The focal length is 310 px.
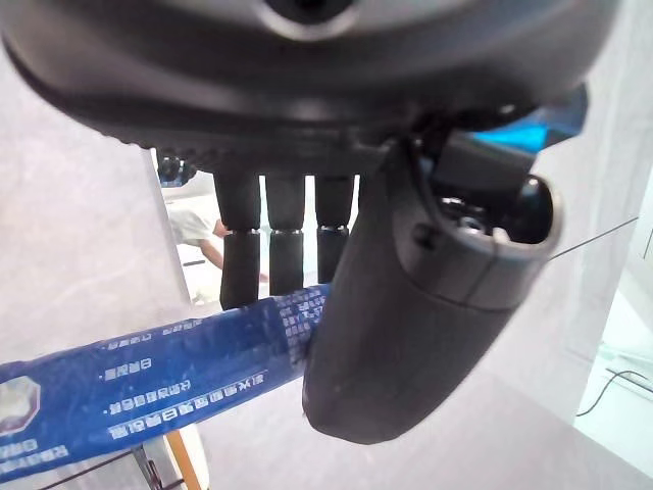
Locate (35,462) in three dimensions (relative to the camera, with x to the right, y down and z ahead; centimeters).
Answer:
(-7.8, 5.5, 7.9)

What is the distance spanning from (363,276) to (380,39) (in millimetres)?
42

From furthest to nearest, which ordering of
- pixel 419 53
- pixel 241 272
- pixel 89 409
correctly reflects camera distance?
pixel 241 272 → pixel 89 409 → pixel 419 53

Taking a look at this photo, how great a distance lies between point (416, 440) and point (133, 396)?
0.59 m

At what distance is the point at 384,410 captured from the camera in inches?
3.22

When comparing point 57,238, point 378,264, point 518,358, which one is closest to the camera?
point 378,264

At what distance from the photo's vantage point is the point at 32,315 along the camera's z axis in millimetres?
296

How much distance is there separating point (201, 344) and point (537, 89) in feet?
0.34

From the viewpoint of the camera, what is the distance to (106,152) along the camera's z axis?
29.5 cm

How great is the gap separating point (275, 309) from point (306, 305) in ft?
0.04

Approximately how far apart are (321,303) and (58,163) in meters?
0.31

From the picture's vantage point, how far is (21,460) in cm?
7.8

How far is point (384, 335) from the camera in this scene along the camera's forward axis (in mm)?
68

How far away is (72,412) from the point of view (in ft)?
0.27

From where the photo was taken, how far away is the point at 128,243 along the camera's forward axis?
12.49 inches

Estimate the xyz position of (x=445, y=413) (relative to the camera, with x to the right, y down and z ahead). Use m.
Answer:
(0.221, 0.299, 0.583)

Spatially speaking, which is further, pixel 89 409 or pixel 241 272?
pixel 241 272

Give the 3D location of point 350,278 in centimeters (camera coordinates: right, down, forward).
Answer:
(0.5, 0.5, 7.0)

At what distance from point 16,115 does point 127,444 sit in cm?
32.9

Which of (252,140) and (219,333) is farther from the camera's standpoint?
(219,333)

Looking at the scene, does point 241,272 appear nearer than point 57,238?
Yes

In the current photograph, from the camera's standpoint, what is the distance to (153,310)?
34.4 cm

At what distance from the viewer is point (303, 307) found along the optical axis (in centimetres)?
11.4
